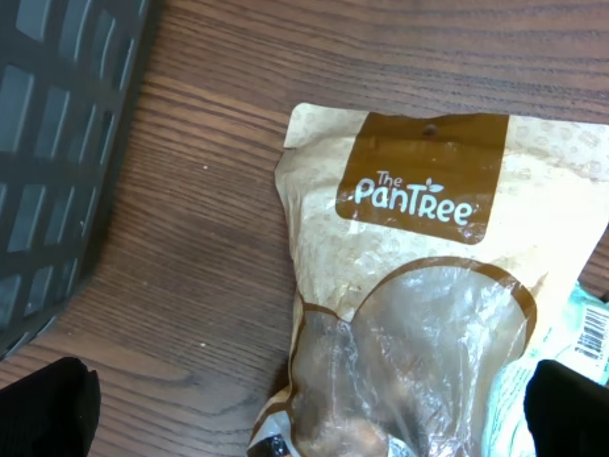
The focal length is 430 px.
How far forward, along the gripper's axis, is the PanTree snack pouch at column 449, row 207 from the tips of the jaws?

around 10.7 cm

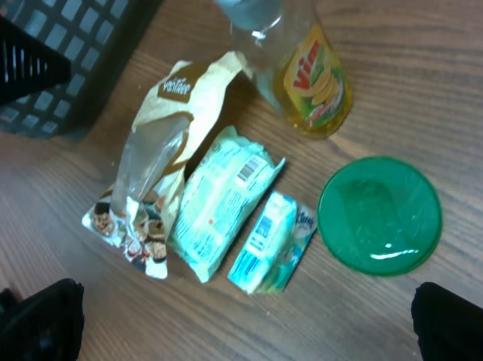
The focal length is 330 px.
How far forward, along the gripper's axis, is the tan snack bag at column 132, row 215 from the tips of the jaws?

around 16.5 cm

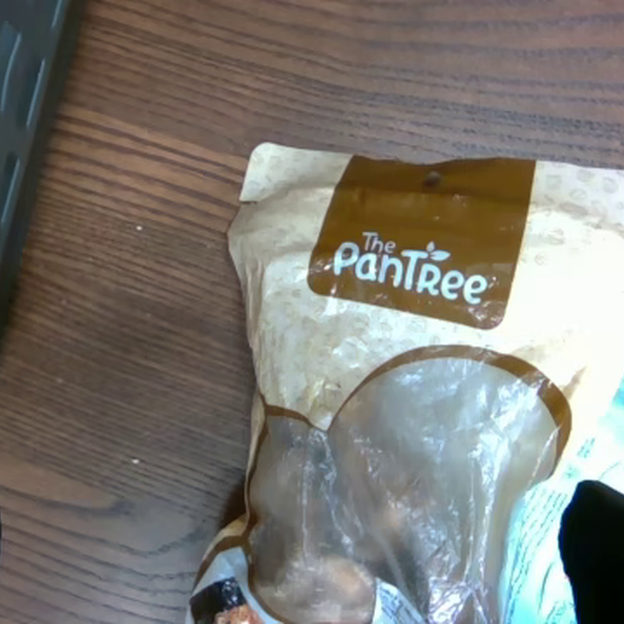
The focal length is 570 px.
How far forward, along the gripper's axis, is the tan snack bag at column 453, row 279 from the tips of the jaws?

around 11.0 cm

